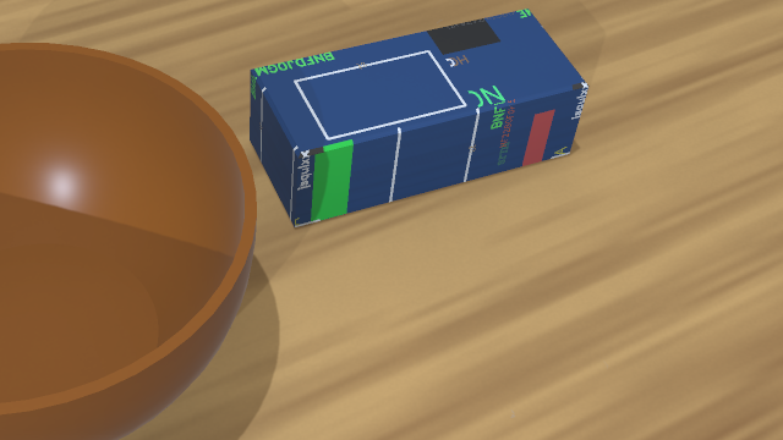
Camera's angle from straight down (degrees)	42
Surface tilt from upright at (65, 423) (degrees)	4
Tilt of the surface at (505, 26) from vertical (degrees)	90
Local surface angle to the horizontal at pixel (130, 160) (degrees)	65
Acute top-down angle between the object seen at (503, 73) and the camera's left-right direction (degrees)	24
